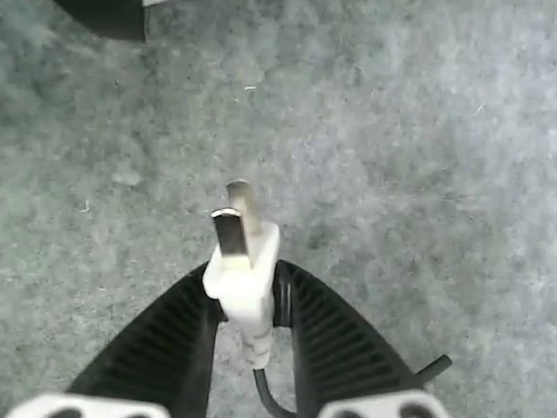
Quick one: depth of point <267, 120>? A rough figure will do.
roughly 16 cm

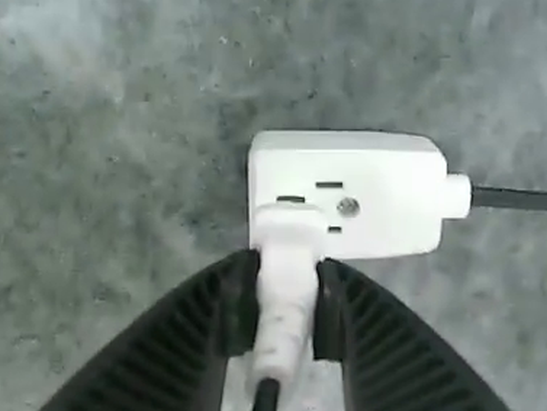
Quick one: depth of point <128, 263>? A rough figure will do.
roughly 19 cm

